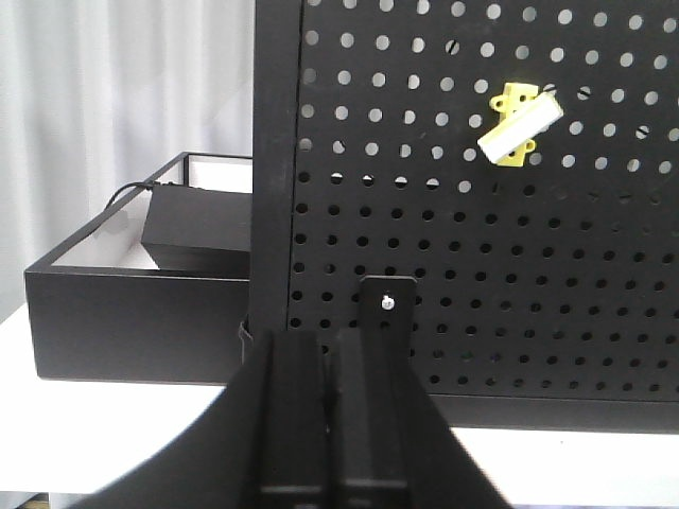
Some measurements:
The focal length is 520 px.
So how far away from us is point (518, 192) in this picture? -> 25.7 centimeters
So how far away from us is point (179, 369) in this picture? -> 31.9 centimeters
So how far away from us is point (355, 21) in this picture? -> 23.0 centimeters
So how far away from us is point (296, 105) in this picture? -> 24.0 centimeters
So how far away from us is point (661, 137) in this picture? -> 24.9 centimeters
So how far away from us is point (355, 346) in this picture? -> 9.8 centimeters
